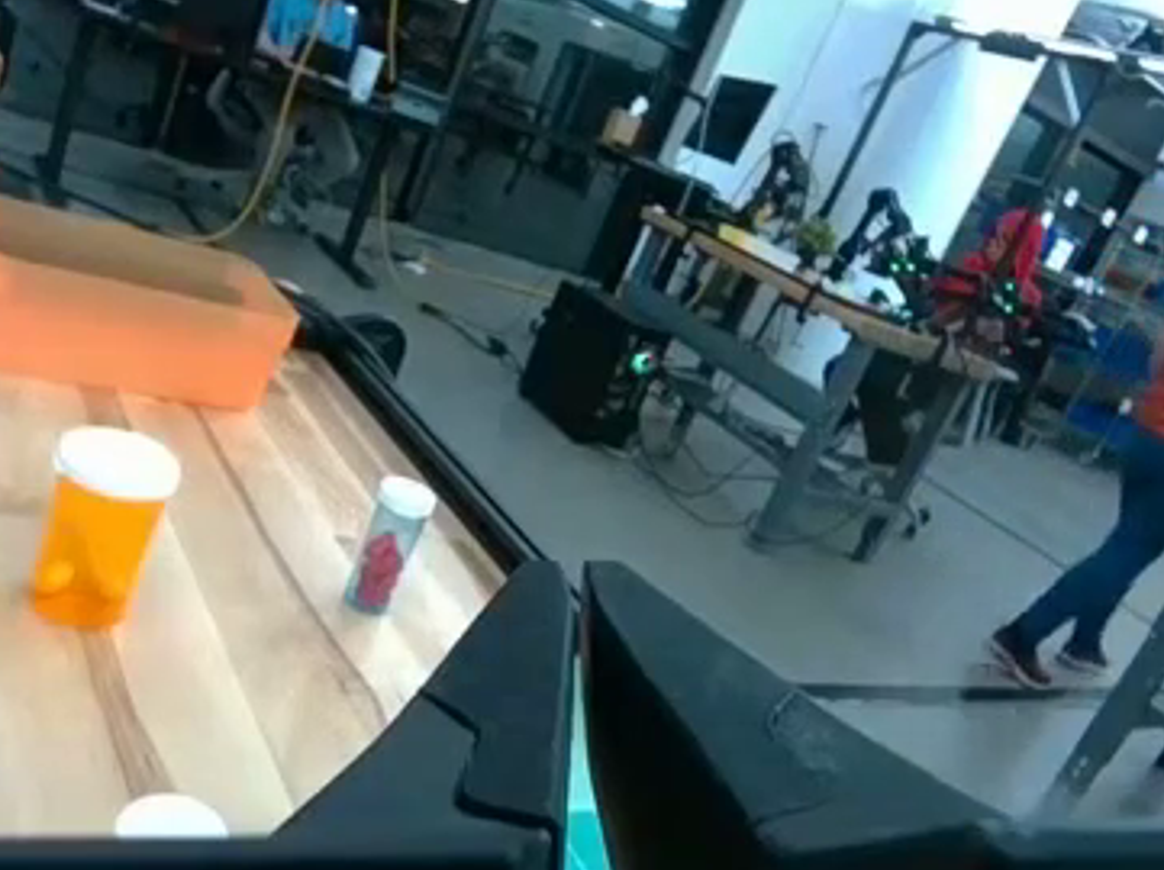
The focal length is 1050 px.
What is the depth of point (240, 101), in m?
4.15
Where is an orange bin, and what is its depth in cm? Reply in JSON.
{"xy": [124, 310], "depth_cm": 59.3}
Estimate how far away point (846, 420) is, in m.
3.50
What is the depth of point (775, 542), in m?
3.50
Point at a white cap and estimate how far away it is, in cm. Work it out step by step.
Pixel: (117, 462)
Edge pixels: (55, 451), (179, 476)
Apparent span = sqrt((179 - 55)^2 + (476 - 451)^2) = 126 px
True span: about 4.5 cm
Depth = focal length * true span / apparent span = 1050 * 4.5 / 126 = 37.5 cm
